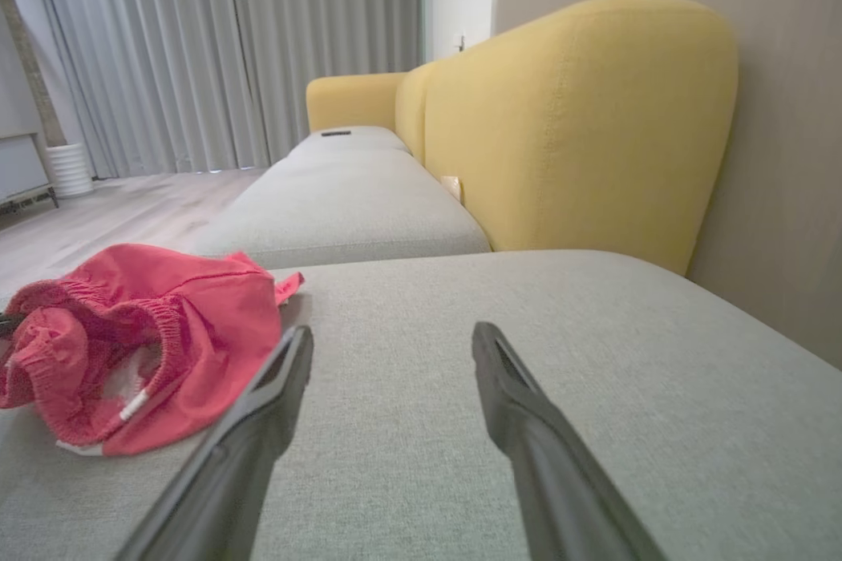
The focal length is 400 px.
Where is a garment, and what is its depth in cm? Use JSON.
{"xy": [138, 347], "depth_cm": 27.1}
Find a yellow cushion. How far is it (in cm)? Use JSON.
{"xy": [580, 109], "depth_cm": 54.1}
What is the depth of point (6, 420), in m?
0.256
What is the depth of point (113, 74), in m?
3.281
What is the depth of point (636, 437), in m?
0.229
